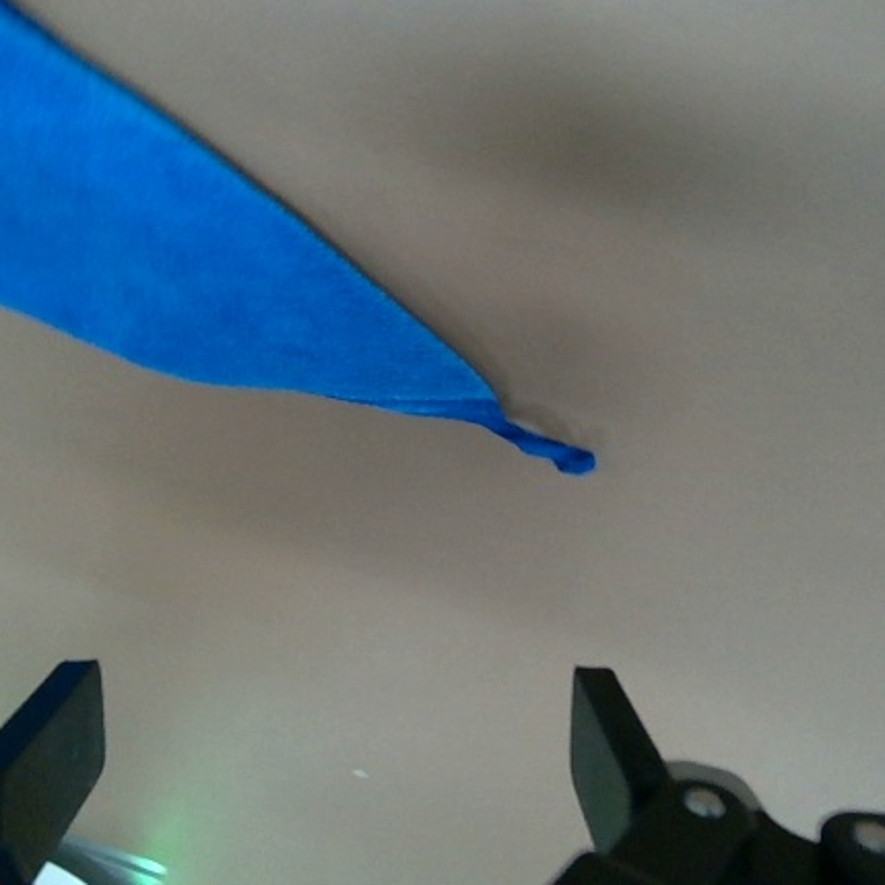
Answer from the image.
> left or right of the gripper, the towel at pixel (44,236)?
Left
> Camera-to-towel at pixel (44,236) range? No need to be exact. Say it as you would aloud.
Thirty centimetres
